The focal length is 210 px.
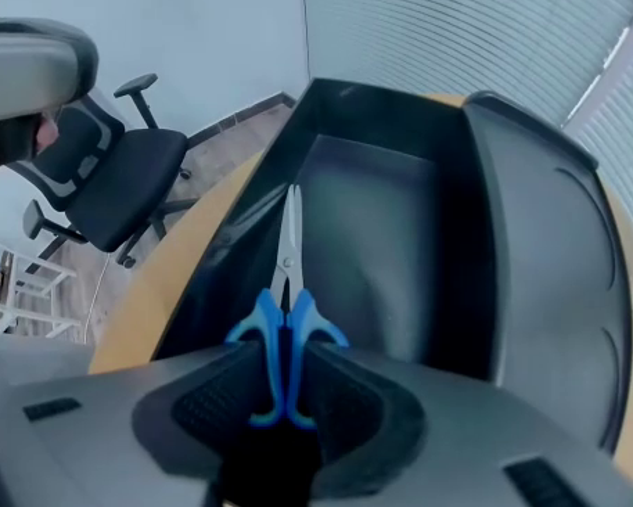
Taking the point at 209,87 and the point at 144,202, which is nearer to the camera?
the point at 144,202

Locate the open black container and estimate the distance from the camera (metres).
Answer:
(376, 214), 0.151 metres

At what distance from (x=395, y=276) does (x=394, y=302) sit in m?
0.018

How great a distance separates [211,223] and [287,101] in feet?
4.582

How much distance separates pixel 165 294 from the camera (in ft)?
0.384

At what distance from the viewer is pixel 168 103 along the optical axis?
74.4 cm

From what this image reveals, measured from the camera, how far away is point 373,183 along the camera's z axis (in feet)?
0.515

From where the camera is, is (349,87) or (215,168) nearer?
(349,87)

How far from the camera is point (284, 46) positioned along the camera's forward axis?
855 millimetres

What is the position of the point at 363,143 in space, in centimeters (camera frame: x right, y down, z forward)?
(4.3, -9.4, 16.9)

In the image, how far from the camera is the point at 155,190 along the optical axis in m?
0.475

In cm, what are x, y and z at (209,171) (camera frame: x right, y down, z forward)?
(-55.6, -43.9, 95.9)

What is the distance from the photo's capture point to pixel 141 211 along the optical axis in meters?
0.458

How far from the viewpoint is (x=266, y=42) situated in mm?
784

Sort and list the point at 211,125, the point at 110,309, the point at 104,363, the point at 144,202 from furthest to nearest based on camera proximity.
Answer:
1. the point at 211,125
2. the point at 110,309
3. the point at 144,202
4. the point at 104,363

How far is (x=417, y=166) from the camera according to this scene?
0.169 meters

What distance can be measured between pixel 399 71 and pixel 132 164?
1004 millimetres

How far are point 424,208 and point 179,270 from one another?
0.187m
